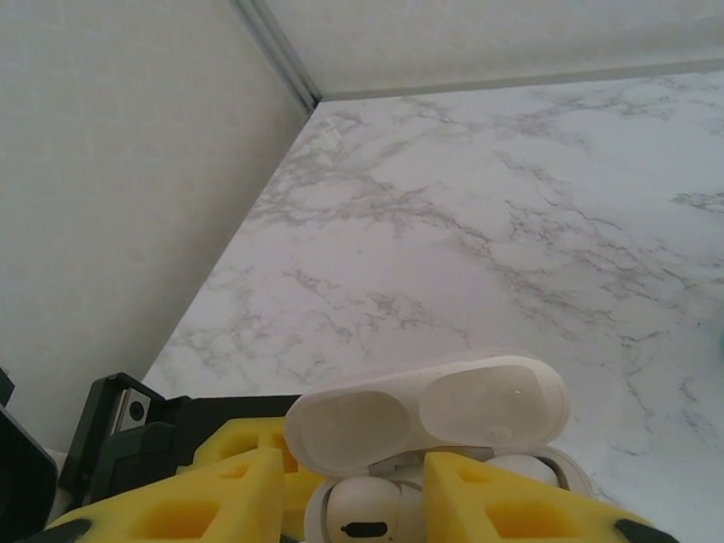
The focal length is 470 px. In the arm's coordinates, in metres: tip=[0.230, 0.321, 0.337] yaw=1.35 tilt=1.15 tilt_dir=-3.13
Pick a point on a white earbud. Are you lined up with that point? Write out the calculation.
White earbud: at (363, 523)
Where the gripper would land if lowered vertically: (376, 476)
Offset right in the picture ≈ -0.005 m
Offset up in the picture ≈ -0.008 m
Picture right, in the arm's axes = (cos(yaw), sin(yaw)) = (cos(1.35), sin(1.35)) = (0.219, 0.976)
Picture up, in the arm's axes = (-sin(yaw), cos(yaw)) = (-0.976, 0.219)
Move = offset right · picture right + offset up · picture up = -0.005 · (0.219, 0.976) + (-0.008) · (-0.976, 0.219) = (0.007, -0.007) m
Goal = tip + move = (0.230, 0.321) + (0.007, -0.007) = (0.237, 0.314) m
Length of the move = √(0.007² + (-0.007)²) = 0.010 m
Lined up (within 0.02 m)? 0.010 < 0.02, so yes
